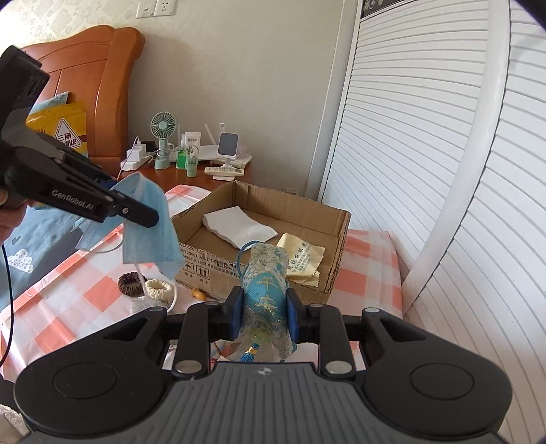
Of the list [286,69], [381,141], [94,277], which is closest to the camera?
[94,277]

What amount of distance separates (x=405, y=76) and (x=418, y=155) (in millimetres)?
225

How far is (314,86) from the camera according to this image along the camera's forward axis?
0.91m

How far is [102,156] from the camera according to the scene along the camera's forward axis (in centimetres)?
80.8

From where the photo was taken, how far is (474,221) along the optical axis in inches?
10.68

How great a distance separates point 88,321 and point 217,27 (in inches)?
41.85

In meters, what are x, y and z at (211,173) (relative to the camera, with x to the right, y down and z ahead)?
(-0.178, -0.206, 0.831)

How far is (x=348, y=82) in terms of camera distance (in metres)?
0.84

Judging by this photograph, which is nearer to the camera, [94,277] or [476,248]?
[476,248]

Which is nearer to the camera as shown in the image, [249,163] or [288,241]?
[288,241]

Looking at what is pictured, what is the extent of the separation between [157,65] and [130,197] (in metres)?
0.96

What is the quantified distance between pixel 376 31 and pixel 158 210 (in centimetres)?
87.4

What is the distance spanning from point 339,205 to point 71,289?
0.86m

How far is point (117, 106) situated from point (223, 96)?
0.43 metres

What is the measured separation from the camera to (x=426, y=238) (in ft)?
1.41

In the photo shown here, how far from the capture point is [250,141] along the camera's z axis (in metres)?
1.05

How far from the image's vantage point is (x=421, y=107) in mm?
432

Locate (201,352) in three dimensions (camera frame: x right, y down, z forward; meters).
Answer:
(-0.017, 0.033, 0.063)

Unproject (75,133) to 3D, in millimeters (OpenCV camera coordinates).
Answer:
(-597, -318, 592)

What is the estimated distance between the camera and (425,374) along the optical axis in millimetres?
47

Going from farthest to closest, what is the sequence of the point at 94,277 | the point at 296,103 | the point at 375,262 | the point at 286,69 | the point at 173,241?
the point at 296,103
the point at 286,69
the point at 375,262
the point at 94,277
the point at 173,241

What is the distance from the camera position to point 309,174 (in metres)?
1.14

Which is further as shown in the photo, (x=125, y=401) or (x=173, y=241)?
(x=173, y=241)
